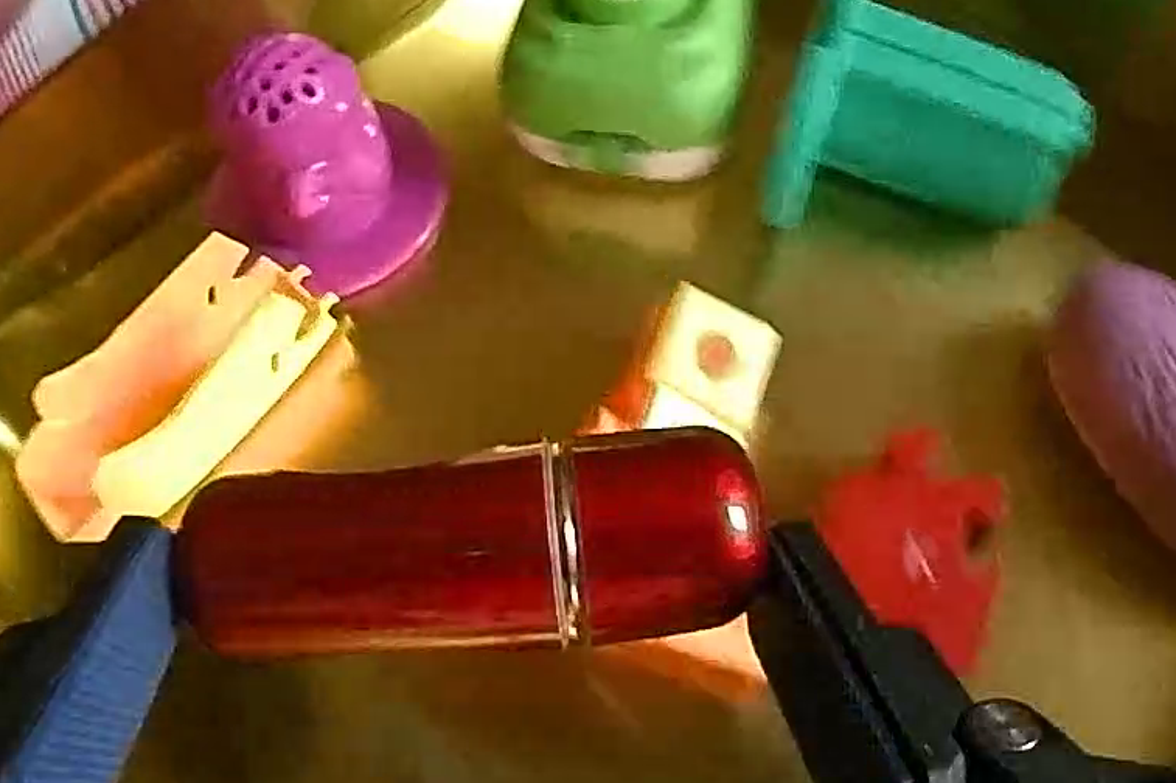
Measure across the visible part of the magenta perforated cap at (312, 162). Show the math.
Actual size ~ 5.6 cm
Opposite edges: (208, 95), (433, 239)
Size in pixels = sqrt((433 - 208)**2 + (239 - 95)**2) = 267 px
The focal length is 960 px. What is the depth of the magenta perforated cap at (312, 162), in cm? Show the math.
Distance = focal length * actual size / size in pixels = 960 * 5.6 / 267 = 20.1 cm
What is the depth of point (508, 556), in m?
0.102
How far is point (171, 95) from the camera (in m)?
0.218
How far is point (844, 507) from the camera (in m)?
0.150
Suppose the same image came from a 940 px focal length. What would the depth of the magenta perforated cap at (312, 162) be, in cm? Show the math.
Distance = focal length * actual size / size in pixels = 940 * 5.6 / 267 = 19.7 cm
